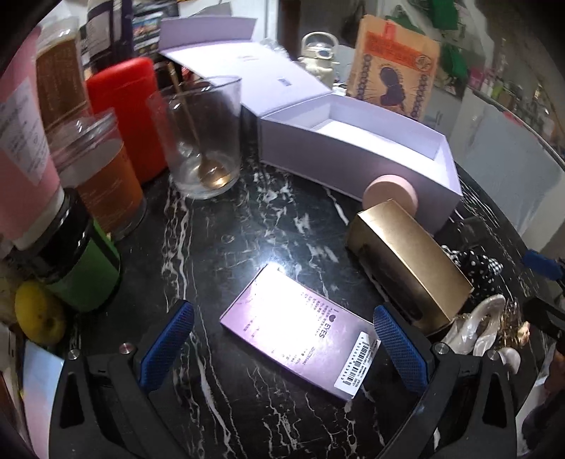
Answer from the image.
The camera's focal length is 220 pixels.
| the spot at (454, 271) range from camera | 115 millimetres. |
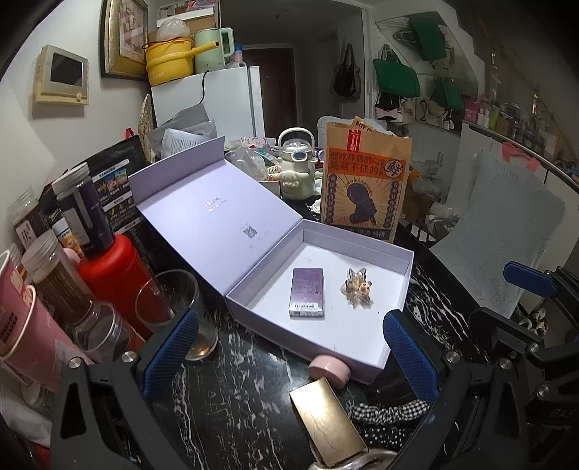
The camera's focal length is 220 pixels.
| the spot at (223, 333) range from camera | 303 millimetres. |
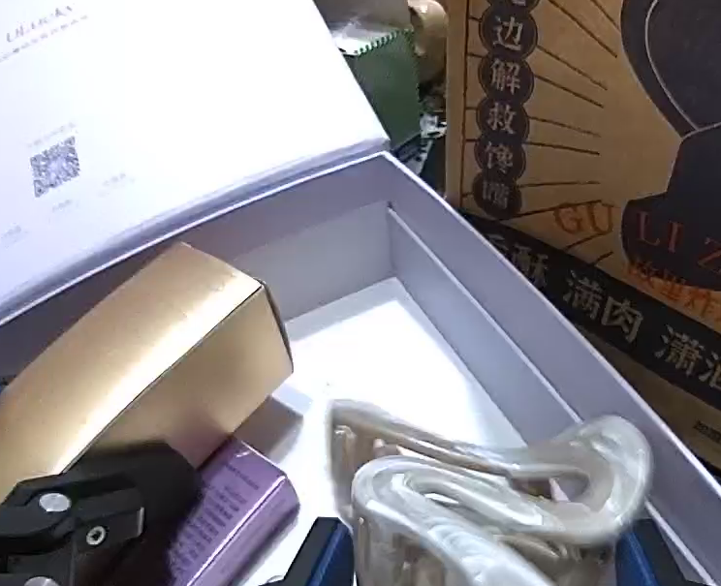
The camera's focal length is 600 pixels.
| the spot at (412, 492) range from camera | 108 millimetres. |
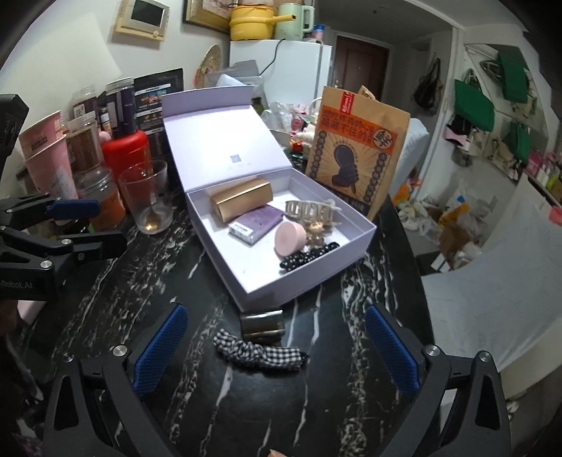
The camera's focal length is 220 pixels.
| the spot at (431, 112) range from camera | 1431 millimetres. |
